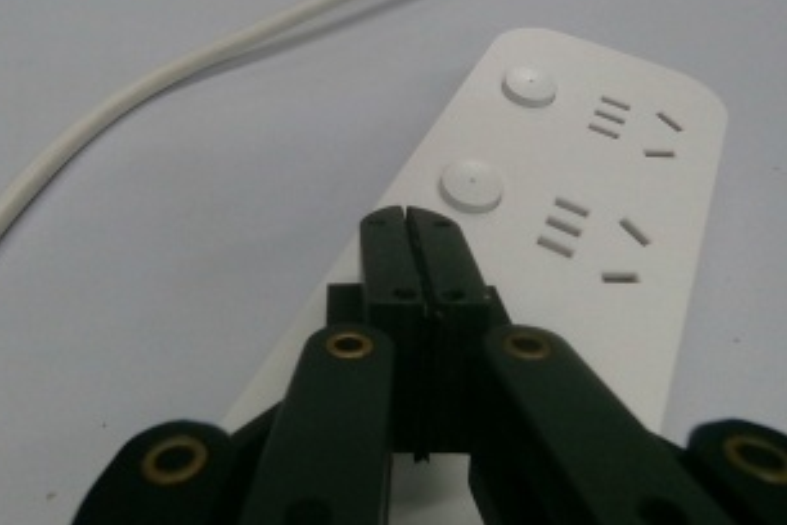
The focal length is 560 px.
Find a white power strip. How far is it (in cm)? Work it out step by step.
Pixel: (564, 160)
Edge pixels: (463, 85), (693, 271)
Apparent span = √((693 - 463)² + (271 - 85)²) = 296 px
Physical span ≈ 7.2 cm
Depth = focal length · physical span / apparent span = 560 · 7.2 / 296 = 13.6 cm
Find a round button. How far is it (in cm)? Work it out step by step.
Pixel: (469, 184)
Edge pixels: (441, 186), (502, 186)
Apparent span = 502 - 441 = 61 px
Physical span ≈ 1.4 cm
Depth = focal length · physical span / apparent span = 560 · 1.4 / 61 = 12.9 cm
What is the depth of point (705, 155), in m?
0.138
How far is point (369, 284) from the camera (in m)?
0.082
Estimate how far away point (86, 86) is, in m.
0.193
